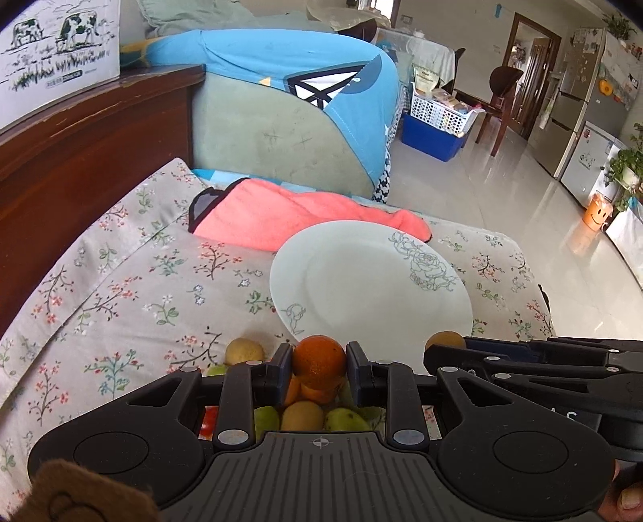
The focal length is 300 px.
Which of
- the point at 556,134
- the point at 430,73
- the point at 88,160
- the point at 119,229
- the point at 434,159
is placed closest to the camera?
the point at 88,160

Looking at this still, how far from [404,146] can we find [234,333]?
1741 millimetres

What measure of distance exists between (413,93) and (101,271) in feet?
5.874

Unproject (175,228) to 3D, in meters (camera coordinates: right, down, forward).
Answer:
(-0.181, -0.061, 0.336)

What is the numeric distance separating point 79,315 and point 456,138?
1824 millimetres

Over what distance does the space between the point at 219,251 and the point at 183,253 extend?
1.63 inches

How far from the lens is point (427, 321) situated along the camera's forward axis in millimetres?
275

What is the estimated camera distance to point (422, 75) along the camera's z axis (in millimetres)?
1350

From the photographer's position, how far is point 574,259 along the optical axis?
1.181 metres

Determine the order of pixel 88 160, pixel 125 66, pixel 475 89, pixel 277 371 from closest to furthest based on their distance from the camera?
pixel 277 371
pixel 88 160
pixel 125 66
pixel 475 89

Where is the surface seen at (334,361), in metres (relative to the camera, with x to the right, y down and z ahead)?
(0.006, 0.039, 0.134)

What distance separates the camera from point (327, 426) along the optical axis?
17.9 cm

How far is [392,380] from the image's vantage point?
90 mm

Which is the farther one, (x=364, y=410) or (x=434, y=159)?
(x=434, y=159)

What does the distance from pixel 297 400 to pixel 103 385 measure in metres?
0.159

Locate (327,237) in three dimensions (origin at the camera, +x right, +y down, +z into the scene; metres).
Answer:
(0.006, -0.044, 0.331)

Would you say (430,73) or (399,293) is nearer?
(399,293)

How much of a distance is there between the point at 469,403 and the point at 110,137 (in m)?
0.390

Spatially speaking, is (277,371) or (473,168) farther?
(473,168)

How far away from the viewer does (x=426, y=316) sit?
0.281 metres

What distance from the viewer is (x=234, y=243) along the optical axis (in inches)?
12.44

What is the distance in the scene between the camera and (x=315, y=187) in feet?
1.528

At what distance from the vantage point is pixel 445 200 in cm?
124.2
